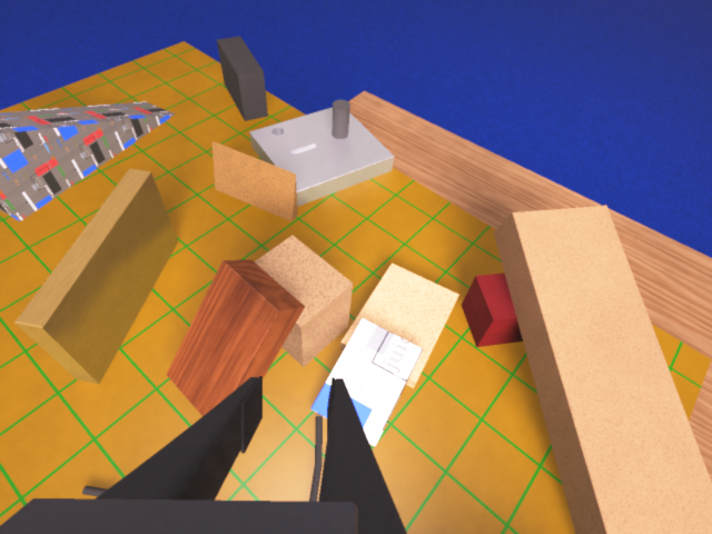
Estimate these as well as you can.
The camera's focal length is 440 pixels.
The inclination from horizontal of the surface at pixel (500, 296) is 0°.
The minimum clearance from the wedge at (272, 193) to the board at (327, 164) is 8 millimetres.
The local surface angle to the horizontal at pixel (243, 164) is 78°.
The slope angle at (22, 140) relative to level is 90°.
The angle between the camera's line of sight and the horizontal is 53°.
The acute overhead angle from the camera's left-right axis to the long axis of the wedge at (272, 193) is 26°.
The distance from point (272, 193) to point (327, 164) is 68 millimetres.
